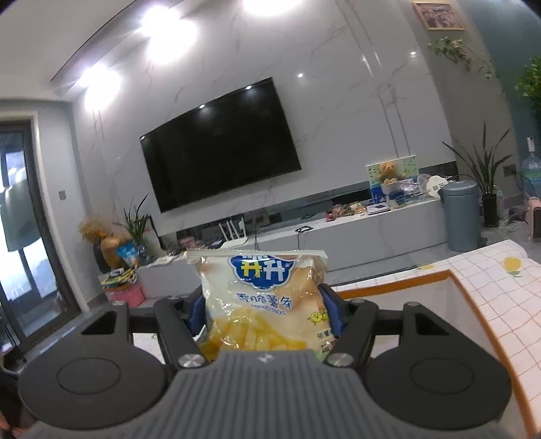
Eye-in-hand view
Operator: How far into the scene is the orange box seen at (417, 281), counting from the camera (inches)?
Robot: Somewhere near 12.0 in.
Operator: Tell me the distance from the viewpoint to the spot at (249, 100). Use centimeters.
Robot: The depth is 158.9 cm.
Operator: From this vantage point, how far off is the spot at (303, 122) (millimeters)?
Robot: 1642 mm.
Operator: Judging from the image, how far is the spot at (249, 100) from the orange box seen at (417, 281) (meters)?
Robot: About 1.634 m.
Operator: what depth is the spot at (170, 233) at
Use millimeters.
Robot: The depth is 2132 mm.
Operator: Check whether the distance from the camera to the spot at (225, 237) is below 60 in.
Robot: no
